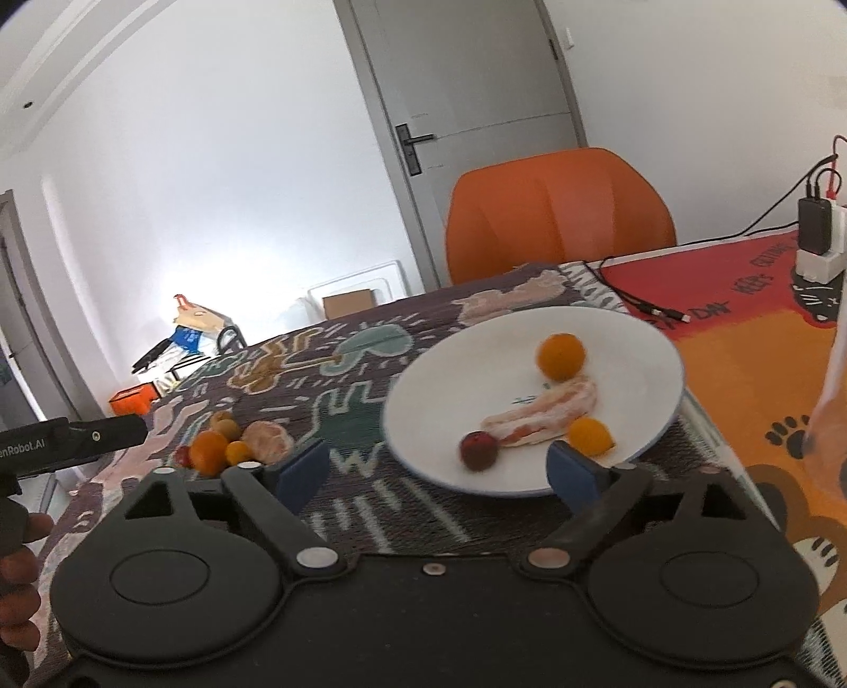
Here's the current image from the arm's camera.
**Question:** Which object, the peeled segment @ (545, 413) or the orange chair @ (556, 212), has more distance to the camera? Answer in a sentence.
**Answer:** Measured from the camera, the farther of the peeled segment @ (545, 413) and the orange chair @ (556, 212) is the orange chair.

**Question:** In the real world, how wide is the small red fruit @ (478, 450)? Answer in cm. Answer in a sentence.
**Answer:** The width across the small red fruit @ (478, 450) works out to 2.6 cm.

**Question:** Say the depth of the white plate @ (624, 339). Answer in cm. Answer in a sentence.
**Answer:** The white plate @ (624, 339) lies at roughly 28.1 cm from the camera.

**Question:** depth of the small red fruit @ (478, 450)
Answer in cm. Answer in a sentence.
**Answer:** The camera depth at the small red fruit @ (478, 450) is 23.9 cm.

